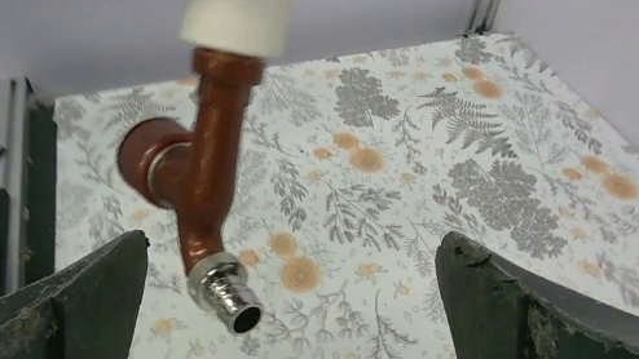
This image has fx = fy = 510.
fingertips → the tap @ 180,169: 7.3 cm
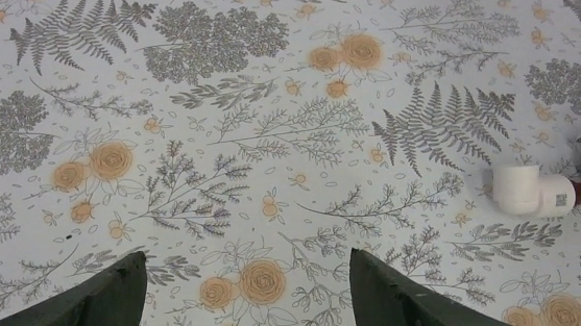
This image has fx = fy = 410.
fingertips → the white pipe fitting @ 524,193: 31.4 cm
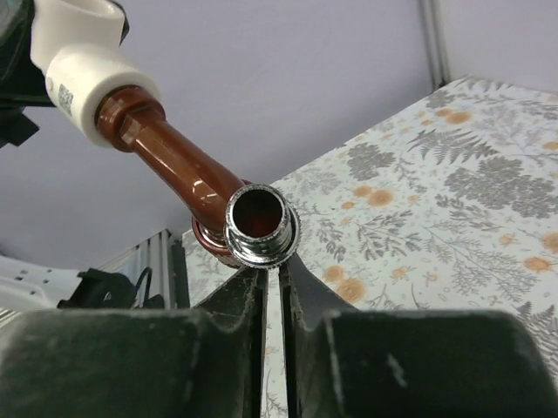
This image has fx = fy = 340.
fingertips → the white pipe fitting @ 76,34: 12.6 cm
